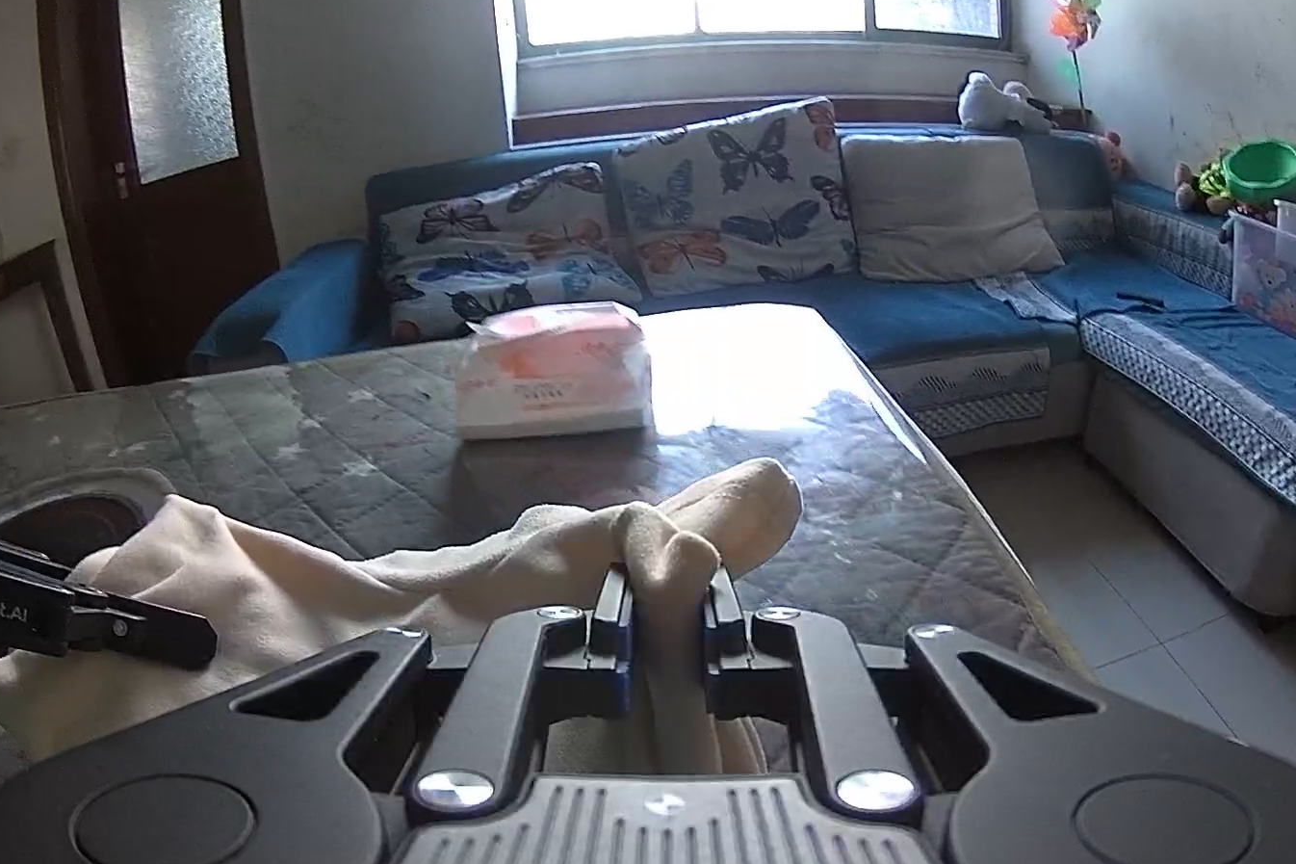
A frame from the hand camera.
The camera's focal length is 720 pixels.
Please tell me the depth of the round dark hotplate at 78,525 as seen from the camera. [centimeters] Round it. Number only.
38
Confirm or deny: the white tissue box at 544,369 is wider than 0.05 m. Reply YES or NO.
YES
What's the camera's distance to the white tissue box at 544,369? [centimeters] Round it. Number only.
43
